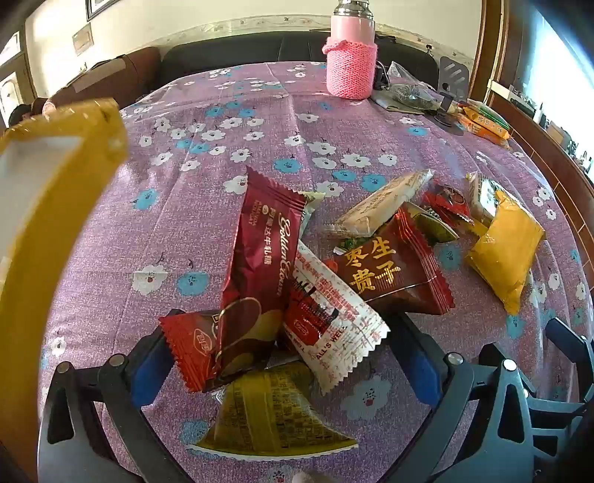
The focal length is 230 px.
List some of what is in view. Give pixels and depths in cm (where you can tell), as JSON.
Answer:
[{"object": "yellow glossy container", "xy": [48, 208]}, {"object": "small red crimped-edge sachet", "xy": [189, 346], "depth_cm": 7.4}, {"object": "olive-yellow printed packet", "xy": [275, 420]}, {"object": "pale cream bar wrapper", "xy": [382, 204], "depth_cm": 12.1}]

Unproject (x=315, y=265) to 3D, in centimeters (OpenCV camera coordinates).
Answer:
(1.1, 0.8, 8.8)

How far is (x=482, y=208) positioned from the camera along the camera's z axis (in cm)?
13.8

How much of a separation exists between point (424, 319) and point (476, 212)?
109 millimetres

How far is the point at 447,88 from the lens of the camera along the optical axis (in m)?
0.233

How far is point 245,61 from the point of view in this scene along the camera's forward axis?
1.031m

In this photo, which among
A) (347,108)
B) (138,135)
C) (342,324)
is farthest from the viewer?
(347,108)

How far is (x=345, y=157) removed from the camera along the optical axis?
195 mm

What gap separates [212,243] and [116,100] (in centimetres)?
150.6

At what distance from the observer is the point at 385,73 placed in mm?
316

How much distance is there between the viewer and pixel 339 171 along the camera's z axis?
182mm

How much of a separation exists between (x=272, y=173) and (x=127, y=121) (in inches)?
12.35

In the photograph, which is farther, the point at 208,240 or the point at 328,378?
the point at 208,240

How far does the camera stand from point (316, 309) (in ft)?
0.263

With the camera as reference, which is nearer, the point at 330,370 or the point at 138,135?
the point at 330,370

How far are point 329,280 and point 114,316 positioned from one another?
130 millimetres

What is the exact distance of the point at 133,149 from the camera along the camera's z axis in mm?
212

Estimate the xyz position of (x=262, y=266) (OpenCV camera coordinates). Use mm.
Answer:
(-8, 8, 78)
